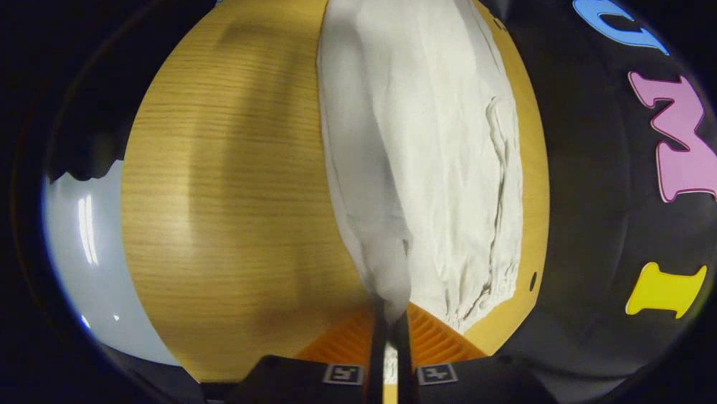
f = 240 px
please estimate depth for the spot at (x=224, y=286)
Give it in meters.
Estimated at 0.089 meters.
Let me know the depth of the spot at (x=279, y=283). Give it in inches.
4.2 inches or so.
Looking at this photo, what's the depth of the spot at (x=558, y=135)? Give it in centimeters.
Approximately 40.2 centimeters.
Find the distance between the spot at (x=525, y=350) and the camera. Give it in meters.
Somewhere near 0.383 meters.
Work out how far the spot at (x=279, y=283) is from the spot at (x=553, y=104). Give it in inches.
28.3 inches
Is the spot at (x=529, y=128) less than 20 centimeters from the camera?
no
